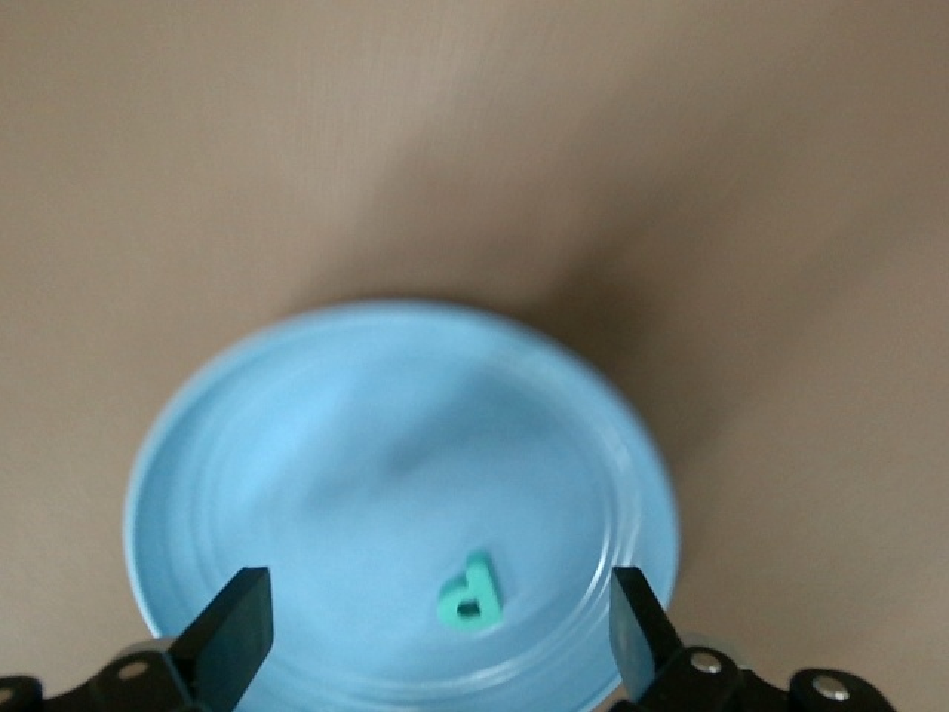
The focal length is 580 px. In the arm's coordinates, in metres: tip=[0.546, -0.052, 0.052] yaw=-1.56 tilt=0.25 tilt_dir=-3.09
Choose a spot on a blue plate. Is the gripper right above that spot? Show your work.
Blue plate: at (369, 445)
Going straight down, the gripper lands at: (449, 476)
Error right in the picture ≈ -0.029 m
Error up in the picture ≈ 0.013 m
Picture right, in the arm's axes = (cos(yaw), sin(yaw)) = (cos(-1.56), sin(-1.56)) = (0.011, -1.000)
Picture up, in the arm's axes = (-sin(yaw), cos(yaw)) = (1.000, 0.011)
Move = error right × picture right + error up × picture up = -0.029 × (0.011, -1.000) + 0.013 × (1.000, 0.011) = (0.013, 0.029) m
New position = tip + move = (0.546, -0.052) + (0.013, 0.029) = (0.559, -0.023) m
Distance to move = √(0.013² + 0.029²) = 0.032 m
Lined up (within 0.02 m)? 0.032 ≥ 0.02, so no
